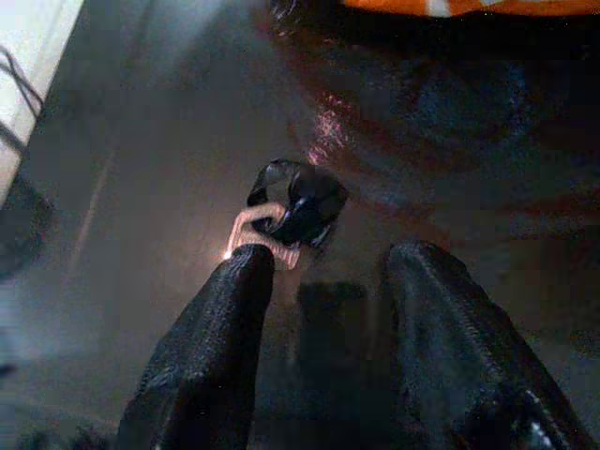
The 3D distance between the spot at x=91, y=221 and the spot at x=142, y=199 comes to 25 millimetres.
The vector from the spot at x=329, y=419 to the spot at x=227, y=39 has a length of 166 millimetres.
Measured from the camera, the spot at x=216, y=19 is 187 millimetres away.
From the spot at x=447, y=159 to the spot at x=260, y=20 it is 111 millimetres.
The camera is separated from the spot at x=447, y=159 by 136 millimetres.
